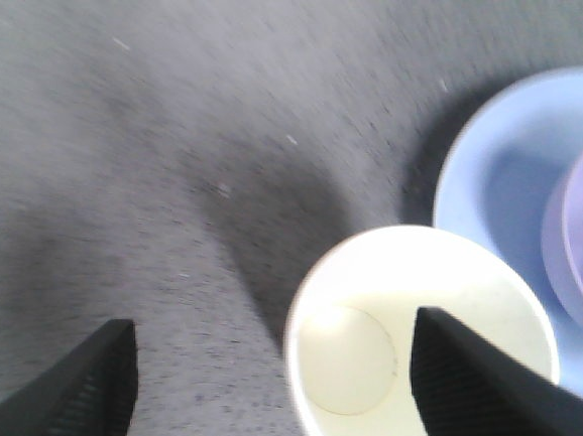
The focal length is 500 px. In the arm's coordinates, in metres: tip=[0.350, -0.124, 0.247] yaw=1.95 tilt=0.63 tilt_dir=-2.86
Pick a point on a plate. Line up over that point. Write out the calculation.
Plate: pixel (506, 161)
Going straight down, the gripper lands at: (243, 343)
Gap right in the picture ≈ 0.159 m
Gap up in the picture ≈ 0.110 m
Picture right, in the arm's axes = (cos(yaw), sin(yaw)) = (cos(1.95), sin(1.95)) = (-0.370, 0.929)
Picture up, in the arm's axes = (-sin(yaw), cos(yaw)) = (-0.929, -0.370)
Move = gap right × picture right + gap up × picture up = 0.159 × (-0.370, 0.929) + 0.110 × (-0.929, -0.370) = (-0.161, 0.107) m
New position = tip + move = (0.350, -0.124) + (-0.161, 0.107) = (0.189, -0.017) m
Length of the move = √((-0.161)² + 0.107²) = 0.193 m
Lined up before the move (within 0.02 m)? 0.193 ≥ 0.02, so no
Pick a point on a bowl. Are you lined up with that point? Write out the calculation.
Bowl: pixel (571, 264)
Going straight down, the gripper lands at: (243, 343)
Gap right in the picture ≈ 0.161 m
Gap up in the picture ≈ 0.040 m
Picture right, in the arm's axes = (cos(yaw), sin(yaw)) = (cos(1.95), sin(1.95)) = (-0.370, 0.929)
Picture up, in the arm's axes = (-sin(yaw), cos(yaw)) = (-0.929, -0.370)
Move = gap right × picture right + gap up × picture up = 0.161 × (-0.370, 0.929) + 0.040 × (-0.929, -0.370) = (-0.097, 0.135) m
New position = tip + move = (0.350, -0.124) + (-0.097, 0.135) = (0.253, 0.011) m
Length of the move = √((-0.097)² + 0.135²) = 0.166 m
Lined up (within 0.02 m)? 0.166 ≥ 0.02, so no
